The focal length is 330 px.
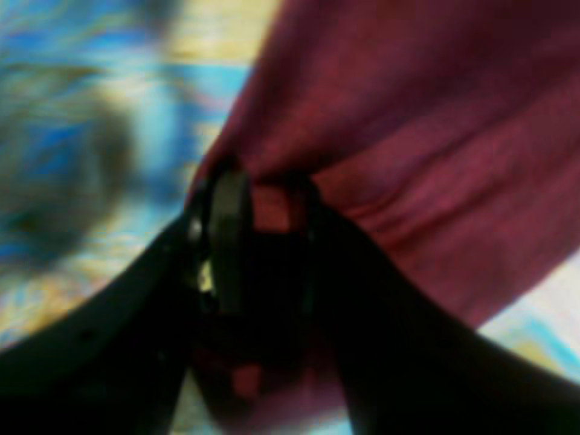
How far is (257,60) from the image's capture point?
0.118 m

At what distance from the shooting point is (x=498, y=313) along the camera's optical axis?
0.110m

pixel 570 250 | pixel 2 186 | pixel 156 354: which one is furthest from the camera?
pixel 2 186

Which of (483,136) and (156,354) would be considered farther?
(483,136)

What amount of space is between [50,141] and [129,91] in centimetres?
4.1

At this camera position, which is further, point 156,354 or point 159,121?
point 159,121

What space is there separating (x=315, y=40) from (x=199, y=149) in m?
0.055

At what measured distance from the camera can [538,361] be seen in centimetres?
10.8

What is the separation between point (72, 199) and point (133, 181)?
0.093 feet

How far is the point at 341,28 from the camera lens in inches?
4.34

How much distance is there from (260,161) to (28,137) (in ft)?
0.334

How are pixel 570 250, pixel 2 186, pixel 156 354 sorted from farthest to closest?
pixel 2 186
pixel 570 250
pixel 156 354

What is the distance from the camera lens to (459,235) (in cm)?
11.2

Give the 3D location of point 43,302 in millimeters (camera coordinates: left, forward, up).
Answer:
(101, 126, -35)

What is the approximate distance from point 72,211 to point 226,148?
6.9 cm

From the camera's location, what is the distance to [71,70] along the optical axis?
0.419ft

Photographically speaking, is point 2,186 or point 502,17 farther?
point 2,186

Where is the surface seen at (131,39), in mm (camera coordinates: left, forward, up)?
(63, 125, 70)

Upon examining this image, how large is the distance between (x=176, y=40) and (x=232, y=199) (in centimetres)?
7.4

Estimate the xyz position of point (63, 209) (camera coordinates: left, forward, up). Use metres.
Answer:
(0.092, 0.127, 0.003)

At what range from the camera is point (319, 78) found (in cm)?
11.2

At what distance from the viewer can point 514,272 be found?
0.109 m

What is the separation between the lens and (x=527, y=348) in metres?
0.109
